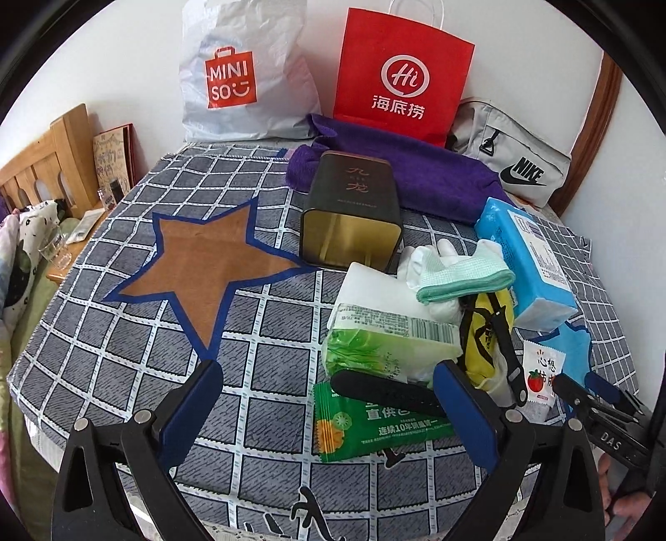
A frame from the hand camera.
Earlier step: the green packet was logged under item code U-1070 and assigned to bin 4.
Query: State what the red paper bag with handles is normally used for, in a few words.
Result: Carrying shopping
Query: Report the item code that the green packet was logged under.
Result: The green packet was logged under item code U-1070.
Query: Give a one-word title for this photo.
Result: Clutter
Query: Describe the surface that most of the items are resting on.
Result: The items are on a dark grey cloth with a white checked pattern.
Query: Check which of the dark tin located at (354, 212) and the mint cloth located at (462, 275) is farther from the camera. Use a full sentence.
Result: Of the dark tin located at (354, 212) and the mint cloth located at (462, 275), the more remote from the camera is the dark tin.
Query: Can you see whether the spot at pixel (155, 349) or the green tissue pack located at (387, 333) is farther from the camera? Use a full sentence.
Result: Checking the spot at pixel (155, 349) against the green tissue pack located at (387, 333), the farther from the camera turns out to be the spot at pixel (155, 349).
Query: What is the distance between the camera and the checked cloth located at (137, 375)? Use a full sentence.
Result: The camera depth at the checked cloth located at (137, 375) is 5.6 in.
Query: Which one is more distant from the lens: the red paper bag located at (404, 75) or the green snack packet located at (375, 425)? Use a full sentence.
Result: Checking the red paper bag located at (404, 75) against the green snack packet located at (375, 425), the farther from the camera turns out to be the red paper bag.
